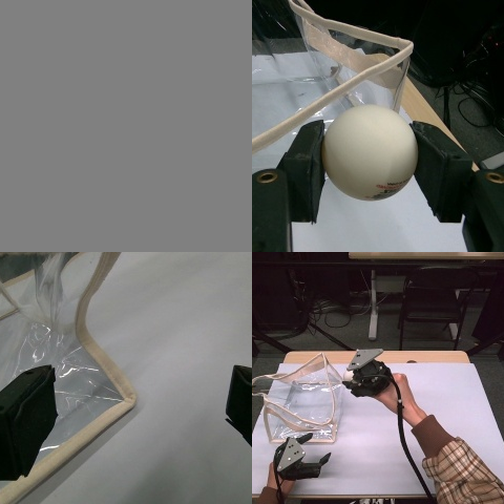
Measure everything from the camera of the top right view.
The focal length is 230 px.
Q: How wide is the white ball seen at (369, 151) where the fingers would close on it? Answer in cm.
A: 3.7 cm
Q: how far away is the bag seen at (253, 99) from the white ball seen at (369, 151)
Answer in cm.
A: 34.2 cm
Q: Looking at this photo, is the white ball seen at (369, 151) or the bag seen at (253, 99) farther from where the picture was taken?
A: the bag
